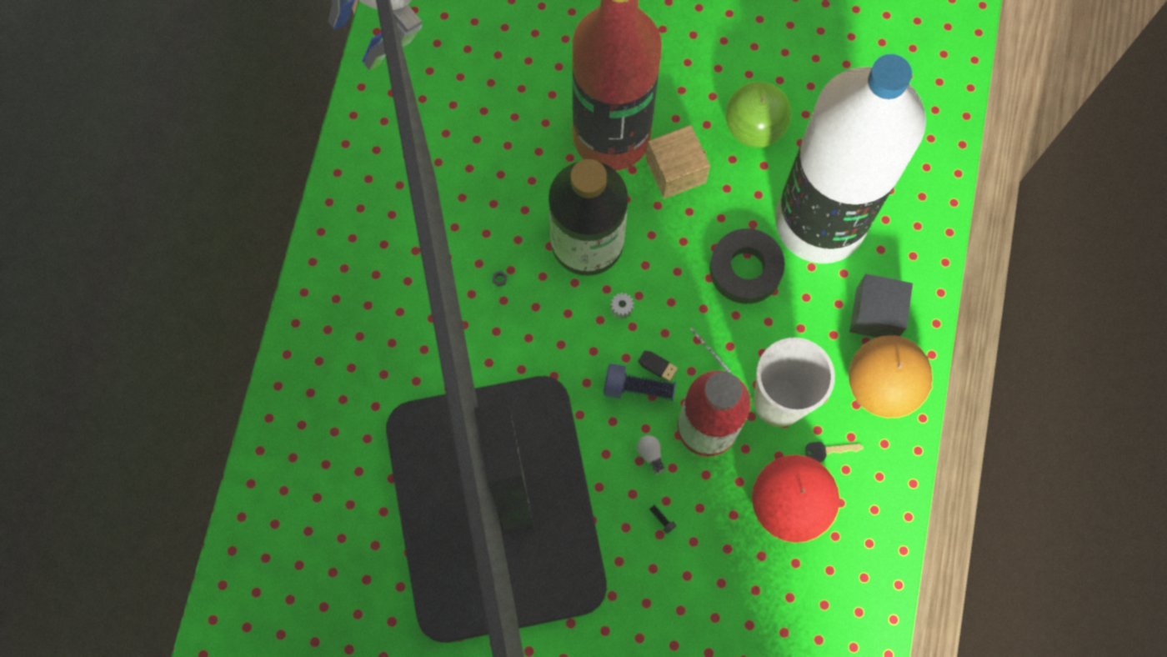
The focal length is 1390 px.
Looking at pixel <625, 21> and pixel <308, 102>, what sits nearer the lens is pixel <625, 21>.
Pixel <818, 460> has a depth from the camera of 1.3 m.
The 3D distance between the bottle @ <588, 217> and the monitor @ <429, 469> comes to 0.3 m.
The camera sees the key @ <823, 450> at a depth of 1.3 m.
